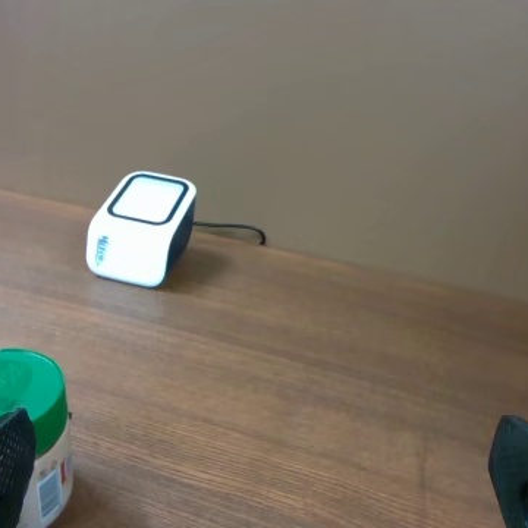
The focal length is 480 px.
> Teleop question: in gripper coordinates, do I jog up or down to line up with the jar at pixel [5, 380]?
down
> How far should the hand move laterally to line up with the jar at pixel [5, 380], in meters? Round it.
0.13 m left
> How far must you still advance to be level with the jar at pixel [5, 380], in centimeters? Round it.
12 cm
